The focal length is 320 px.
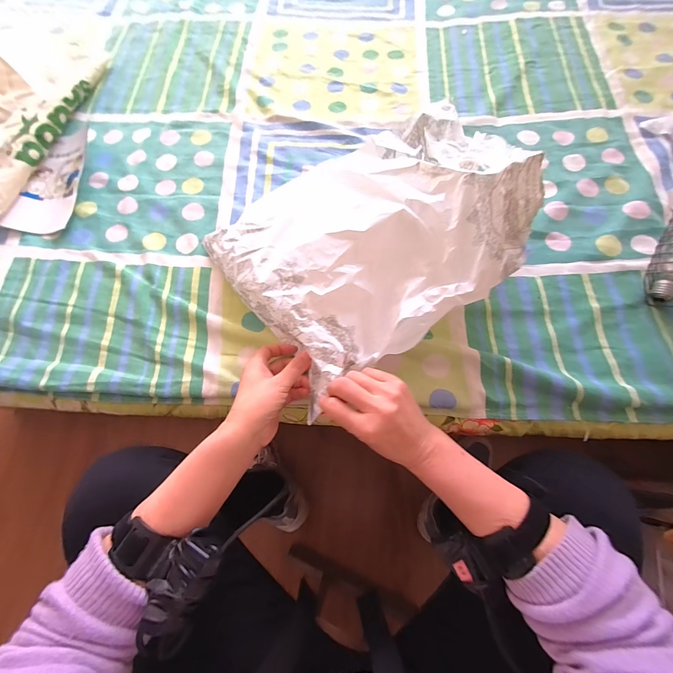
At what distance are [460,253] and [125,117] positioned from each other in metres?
0.689

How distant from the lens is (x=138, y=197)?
0.535m

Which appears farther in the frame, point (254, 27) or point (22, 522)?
point (22, 522)

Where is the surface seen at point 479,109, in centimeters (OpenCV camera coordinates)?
(25.9, -41.2, 57.1)

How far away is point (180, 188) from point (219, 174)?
0.069 meters

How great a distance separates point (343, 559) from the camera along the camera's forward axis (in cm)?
73.9

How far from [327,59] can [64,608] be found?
35.36 inches

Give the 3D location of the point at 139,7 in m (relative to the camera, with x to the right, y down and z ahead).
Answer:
(-0.458, -0.767, 0.735)

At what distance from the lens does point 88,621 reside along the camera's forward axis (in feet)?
0.807

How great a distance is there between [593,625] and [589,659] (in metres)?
0.022

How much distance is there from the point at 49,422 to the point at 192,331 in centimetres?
80.0

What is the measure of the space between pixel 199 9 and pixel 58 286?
0.713 m

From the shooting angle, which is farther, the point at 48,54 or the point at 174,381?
the point at 48,54

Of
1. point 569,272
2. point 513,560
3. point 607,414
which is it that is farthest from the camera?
point 569,272

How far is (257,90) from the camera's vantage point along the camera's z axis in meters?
0.605

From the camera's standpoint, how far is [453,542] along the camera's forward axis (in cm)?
31.2

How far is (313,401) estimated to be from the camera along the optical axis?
0.357m

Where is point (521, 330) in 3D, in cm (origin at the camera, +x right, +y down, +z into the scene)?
(25.3, -0.8, 43.3)

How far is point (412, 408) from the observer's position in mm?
319

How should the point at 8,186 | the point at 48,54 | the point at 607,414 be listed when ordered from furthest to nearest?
the point at 48,54, the point at 8,186, the point at 607,414

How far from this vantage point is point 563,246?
0.467 m

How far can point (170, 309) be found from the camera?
0.454 m

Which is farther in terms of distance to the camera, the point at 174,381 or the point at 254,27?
the point at 254,27
